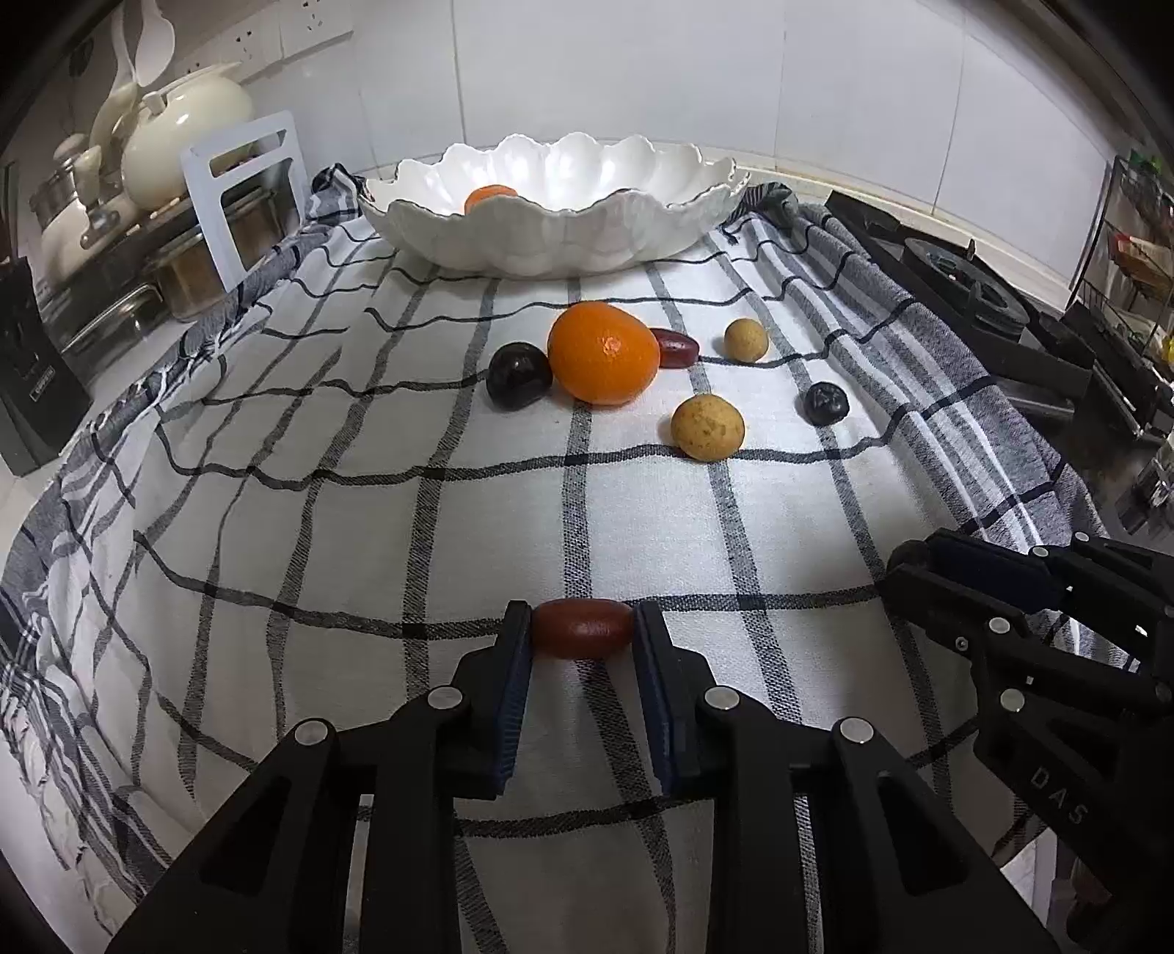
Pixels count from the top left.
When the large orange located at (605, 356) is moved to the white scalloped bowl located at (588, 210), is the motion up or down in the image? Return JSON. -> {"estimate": "up"}
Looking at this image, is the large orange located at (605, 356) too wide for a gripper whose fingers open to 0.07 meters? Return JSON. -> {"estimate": false}
